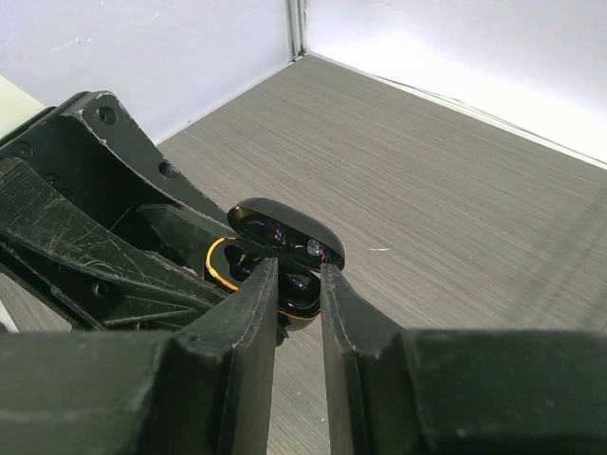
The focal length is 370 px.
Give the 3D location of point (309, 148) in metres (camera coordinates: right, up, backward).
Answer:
(0.008, 0.128, -0.603)

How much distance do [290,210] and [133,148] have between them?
0.075 meters

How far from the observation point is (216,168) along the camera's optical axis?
0.590 metres

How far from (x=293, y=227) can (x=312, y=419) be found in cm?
27.9

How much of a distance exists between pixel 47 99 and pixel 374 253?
527 mm

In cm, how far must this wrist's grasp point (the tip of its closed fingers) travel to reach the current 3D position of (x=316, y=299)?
1.4

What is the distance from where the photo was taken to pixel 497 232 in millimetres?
474

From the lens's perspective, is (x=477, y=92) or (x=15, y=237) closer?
(x=15, y=237)

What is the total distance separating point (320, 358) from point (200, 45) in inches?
23.42

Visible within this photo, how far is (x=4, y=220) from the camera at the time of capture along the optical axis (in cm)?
12.4

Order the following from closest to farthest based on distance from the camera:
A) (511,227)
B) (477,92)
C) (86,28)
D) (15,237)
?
(15,237) → (511,227) → (86,28) → (477,92)

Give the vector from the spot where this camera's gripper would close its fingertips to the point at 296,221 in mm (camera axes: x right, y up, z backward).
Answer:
(-1, 20, -4)

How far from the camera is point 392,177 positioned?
1.798ft

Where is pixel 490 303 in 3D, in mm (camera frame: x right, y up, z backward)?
(210, -87, -417)

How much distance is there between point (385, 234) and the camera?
48.7 centimetres

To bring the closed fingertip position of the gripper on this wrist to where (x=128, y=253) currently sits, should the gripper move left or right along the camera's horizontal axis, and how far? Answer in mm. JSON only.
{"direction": "left", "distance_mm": 67}

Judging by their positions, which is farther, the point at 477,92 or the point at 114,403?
the point at 477,92

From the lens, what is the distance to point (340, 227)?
0.499 meters

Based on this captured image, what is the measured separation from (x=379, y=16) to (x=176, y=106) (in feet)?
1.356

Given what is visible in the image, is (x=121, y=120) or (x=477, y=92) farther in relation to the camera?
(x=477, y=92)

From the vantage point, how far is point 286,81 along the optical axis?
2.417ft

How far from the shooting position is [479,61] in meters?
0.593

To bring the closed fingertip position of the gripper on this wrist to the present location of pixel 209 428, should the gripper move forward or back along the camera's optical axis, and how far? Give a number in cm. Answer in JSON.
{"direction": "back", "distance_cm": 9.2}

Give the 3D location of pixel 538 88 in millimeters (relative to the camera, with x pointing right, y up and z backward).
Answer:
(352, 209, -555)

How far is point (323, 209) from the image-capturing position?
521 millimetres

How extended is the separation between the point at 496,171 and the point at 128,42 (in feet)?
1.984

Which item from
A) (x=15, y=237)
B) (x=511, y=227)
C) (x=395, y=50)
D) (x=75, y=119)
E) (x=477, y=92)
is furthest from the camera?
(x=395, y=50)
